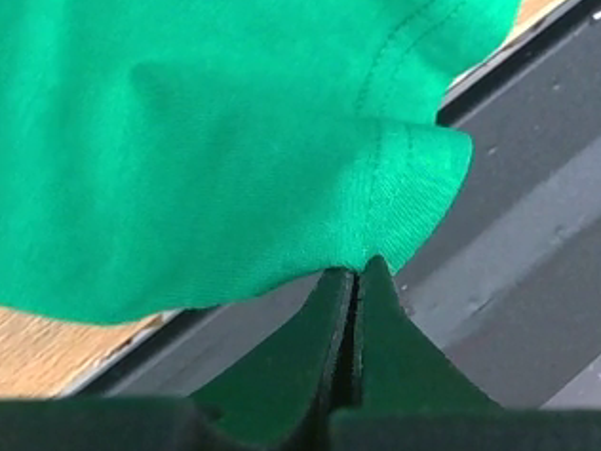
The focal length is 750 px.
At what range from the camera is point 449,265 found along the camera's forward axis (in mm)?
231

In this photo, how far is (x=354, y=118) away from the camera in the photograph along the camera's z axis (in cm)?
17.3

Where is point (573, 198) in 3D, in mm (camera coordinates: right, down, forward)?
(90, -9, 238)

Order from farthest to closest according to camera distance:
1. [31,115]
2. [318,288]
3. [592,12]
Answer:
1. [592,12]
2. [31,115]
3. [318,288]

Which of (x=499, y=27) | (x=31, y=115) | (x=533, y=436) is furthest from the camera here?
(x=499, y=27)

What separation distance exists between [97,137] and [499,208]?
12.3cm

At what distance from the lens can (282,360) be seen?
94 mm

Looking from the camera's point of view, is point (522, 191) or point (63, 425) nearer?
point (63, 425)

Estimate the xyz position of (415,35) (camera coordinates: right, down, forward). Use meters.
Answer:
(0.029, -0.048, 0.183)

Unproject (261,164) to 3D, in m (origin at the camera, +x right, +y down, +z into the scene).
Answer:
(-0.008, -0.014, 0.167)

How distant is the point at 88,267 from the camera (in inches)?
7.03

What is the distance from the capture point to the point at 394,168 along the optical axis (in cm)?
16.1

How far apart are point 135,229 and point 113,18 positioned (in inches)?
1.87

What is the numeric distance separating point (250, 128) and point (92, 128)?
0.034m

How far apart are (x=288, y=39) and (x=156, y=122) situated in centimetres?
3.7

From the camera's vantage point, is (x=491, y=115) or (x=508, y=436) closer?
(x=508, y=436)

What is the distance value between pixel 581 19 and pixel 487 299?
0.094 m

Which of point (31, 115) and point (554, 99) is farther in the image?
point (554, 99)

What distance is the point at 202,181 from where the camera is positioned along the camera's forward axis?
0.564 feet

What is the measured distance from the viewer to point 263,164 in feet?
0.547

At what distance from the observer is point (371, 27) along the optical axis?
183mm

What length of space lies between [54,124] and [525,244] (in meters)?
0.149

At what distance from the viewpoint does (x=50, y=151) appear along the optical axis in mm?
166
